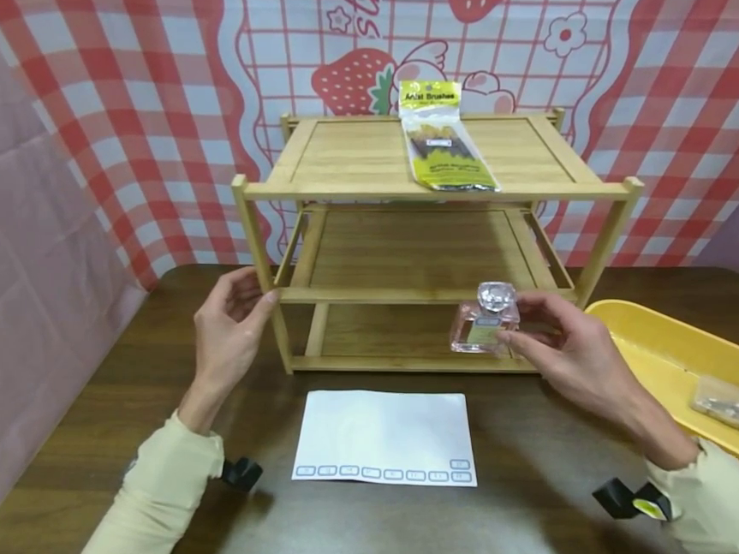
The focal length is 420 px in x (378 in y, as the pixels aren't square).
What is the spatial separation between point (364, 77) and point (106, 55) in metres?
0.307

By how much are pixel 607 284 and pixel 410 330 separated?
356 millimetres

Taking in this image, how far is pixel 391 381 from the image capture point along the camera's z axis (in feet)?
1.773

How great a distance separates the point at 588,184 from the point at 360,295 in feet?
0.821

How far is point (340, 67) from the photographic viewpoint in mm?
499

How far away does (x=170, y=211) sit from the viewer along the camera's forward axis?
2.211ft

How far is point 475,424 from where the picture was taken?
49.2 cm

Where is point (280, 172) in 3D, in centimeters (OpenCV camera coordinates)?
(-8.4, -10.9, 39.6)

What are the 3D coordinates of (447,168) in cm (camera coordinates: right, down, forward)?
(7.1, -10.9, 37.6)

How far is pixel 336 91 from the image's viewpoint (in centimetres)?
52.0

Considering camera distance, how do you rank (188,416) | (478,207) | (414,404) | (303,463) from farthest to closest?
1. (478,207)
2. (414,404)
3. (303,463)
4. (188,416)

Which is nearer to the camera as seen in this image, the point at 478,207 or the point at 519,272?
the point at 519,272

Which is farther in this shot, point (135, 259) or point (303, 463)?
point (135, 259)

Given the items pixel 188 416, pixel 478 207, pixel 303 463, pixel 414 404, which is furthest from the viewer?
pixel 478 207

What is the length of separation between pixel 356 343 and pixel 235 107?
0.377 metres

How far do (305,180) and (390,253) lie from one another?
6.85 inches

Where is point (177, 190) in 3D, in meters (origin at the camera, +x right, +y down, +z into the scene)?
(-0.294, -0.146, 0.642)

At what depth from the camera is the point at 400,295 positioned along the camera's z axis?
460 millimetres

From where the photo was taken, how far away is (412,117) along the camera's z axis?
506 millimetres

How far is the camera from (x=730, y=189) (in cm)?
60.8

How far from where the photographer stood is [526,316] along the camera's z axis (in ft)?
1.315

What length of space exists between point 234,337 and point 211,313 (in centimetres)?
3.4
